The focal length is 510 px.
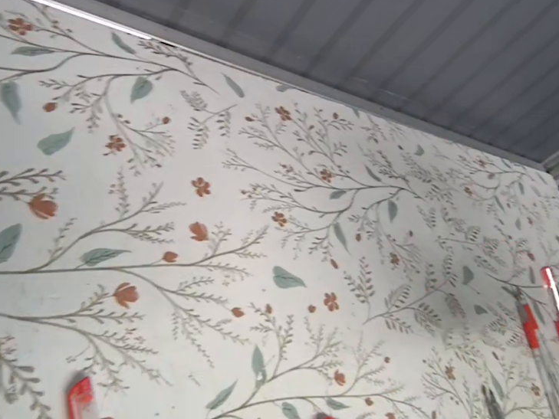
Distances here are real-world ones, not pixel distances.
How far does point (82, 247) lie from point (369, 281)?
0.253 meters

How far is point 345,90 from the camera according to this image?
666 millimetres

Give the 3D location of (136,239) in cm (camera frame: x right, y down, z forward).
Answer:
(-9.6, 1.8, 37.8)

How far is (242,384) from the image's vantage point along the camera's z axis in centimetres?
36.9

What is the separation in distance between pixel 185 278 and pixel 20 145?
13.6cm

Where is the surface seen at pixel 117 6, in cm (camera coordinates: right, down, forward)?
(-15.2, -18.4, 50.8)

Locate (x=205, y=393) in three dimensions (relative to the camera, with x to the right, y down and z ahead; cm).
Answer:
(-4.4, 11.0, 35.2)

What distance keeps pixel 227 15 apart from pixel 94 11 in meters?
0.133

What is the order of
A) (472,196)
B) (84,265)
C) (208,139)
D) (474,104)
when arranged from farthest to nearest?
(474,104) > (472,196) > (208,139) > (84,265)

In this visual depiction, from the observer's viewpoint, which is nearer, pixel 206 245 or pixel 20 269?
pixel 20 269

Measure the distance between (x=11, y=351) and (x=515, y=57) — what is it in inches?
25.45

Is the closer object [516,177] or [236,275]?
[236,275]

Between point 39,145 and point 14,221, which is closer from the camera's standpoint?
point 14,221

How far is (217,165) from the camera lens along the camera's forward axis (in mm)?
451

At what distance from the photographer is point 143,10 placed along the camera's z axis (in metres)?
0.514

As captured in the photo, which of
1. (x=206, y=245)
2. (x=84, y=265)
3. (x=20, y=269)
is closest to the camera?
(x=20, y=269)

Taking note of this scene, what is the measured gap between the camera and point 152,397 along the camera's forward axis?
333 millimetres

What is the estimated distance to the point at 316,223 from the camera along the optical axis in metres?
0.485

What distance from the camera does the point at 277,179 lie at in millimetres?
482

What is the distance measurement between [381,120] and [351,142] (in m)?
0.084

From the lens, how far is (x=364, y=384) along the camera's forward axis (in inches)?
16.70

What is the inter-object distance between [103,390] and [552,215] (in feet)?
2.404

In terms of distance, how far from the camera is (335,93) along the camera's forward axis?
2.002 ft
